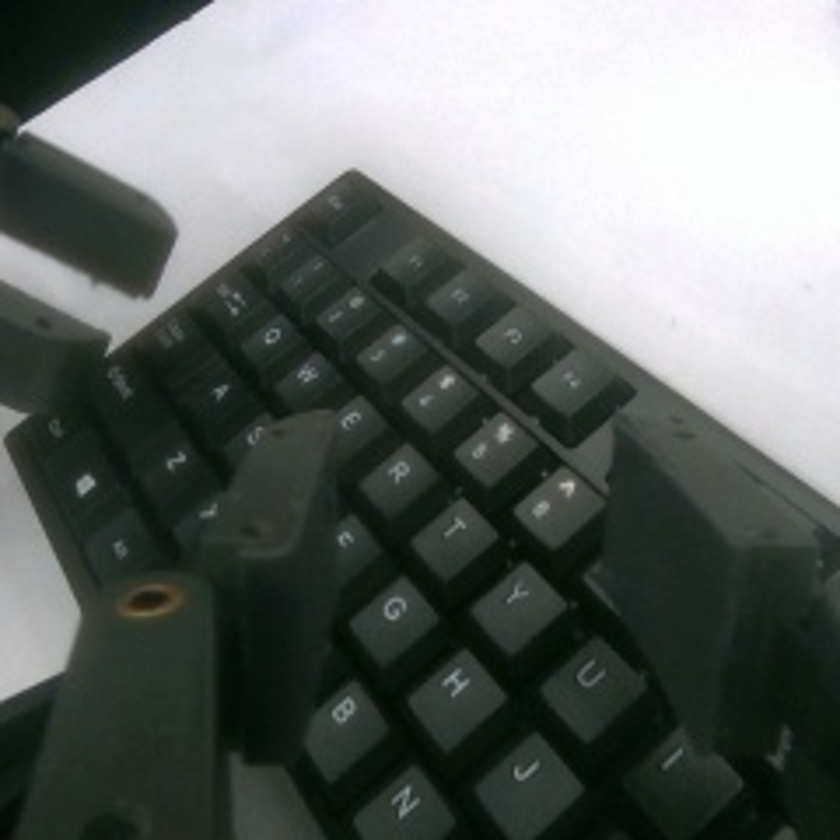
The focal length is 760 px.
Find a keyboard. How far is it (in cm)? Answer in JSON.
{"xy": [495, 729], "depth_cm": 12.9}
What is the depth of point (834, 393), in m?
0.17
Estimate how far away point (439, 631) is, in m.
0.14
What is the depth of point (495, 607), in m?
0.14
